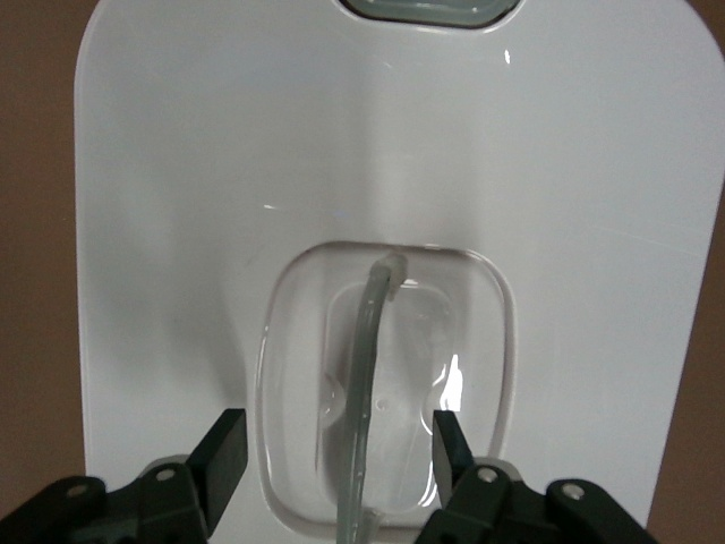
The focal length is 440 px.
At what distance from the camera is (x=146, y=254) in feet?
0.522

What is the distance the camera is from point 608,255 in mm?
160

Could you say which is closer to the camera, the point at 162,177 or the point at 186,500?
the point at 186,500

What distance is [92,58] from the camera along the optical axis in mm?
144

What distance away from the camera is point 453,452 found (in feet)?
0.409

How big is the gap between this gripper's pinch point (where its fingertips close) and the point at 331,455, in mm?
16

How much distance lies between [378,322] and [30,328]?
5.21 inches

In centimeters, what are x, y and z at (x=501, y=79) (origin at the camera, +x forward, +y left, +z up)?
(14.6, -4.5, 6.6)

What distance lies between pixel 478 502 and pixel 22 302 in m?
0.172

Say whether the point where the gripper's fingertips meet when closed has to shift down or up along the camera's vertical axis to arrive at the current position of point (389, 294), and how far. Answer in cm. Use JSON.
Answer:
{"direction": "up", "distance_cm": 5.6}

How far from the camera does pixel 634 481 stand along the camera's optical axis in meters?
0.179

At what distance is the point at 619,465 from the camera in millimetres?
177

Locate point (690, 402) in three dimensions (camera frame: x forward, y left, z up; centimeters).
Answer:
(17.3, -12.9, -5.0)

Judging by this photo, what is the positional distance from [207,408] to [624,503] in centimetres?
17.6

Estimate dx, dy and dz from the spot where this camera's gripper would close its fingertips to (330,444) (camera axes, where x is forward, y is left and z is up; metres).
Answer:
(0.012, 0.004, -0.005)

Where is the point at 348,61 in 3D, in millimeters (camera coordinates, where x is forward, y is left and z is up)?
(145, 6, 71)

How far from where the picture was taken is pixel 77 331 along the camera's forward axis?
0.165 meters

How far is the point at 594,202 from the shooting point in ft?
0.510

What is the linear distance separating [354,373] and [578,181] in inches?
4.20

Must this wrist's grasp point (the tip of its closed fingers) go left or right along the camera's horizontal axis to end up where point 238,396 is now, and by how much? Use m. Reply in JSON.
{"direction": "left", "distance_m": 0.040}

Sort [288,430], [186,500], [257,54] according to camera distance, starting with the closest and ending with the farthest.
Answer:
[186,500], [257,54], [288,430]

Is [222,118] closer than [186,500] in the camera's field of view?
No

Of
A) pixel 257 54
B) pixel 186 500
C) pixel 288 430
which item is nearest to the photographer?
pixel 186 500

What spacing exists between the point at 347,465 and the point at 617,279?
12.5 centimetres

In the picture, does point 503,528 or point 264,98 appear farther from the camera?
point 264,98

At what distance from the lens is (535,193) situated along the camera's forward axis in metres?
0.155

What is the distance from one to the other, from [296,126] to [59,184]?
0.286 ft
